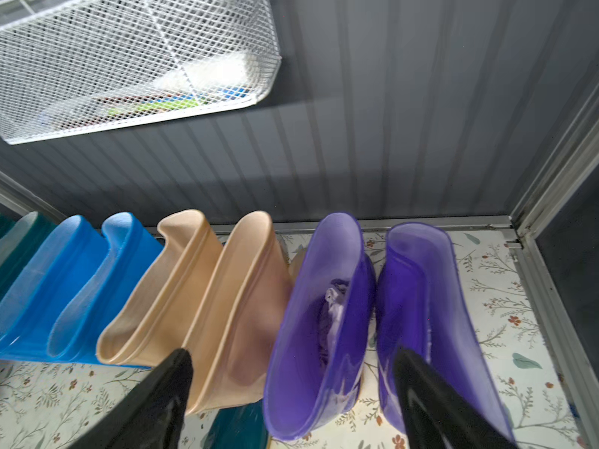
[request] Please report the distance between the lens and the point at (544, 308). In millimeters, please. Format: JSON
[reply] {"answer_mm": 409}
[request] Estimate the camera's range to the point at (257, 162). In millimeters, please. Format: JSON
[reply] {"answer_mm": 481}
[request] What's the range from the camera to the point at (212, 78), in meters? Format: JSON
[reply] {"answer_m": 0.246}
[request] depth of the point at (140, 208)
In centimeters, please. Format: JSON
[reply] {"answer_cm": 66.1}
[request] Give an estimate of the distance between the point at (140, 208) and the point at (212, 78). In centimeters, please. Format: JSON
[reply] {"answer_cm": 54.2}
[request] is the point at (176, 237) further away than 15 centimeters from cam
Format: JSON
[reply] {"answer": true}
